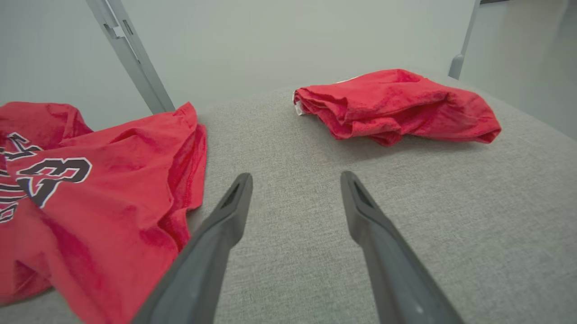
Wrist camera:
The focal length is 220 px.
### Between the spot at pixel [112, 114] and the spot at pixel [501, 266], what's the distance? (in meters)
Roughly 0.883 m.

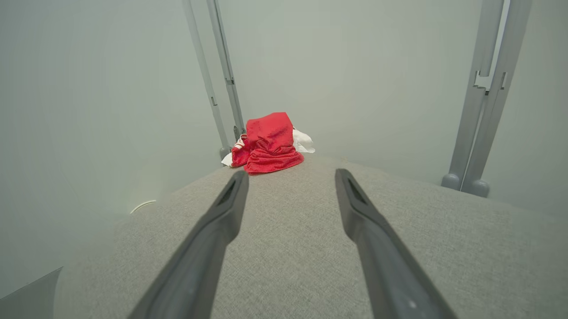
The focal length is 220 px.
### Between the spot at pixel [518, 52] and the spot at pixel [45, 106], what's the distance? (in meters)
Roughly 1.125 m.

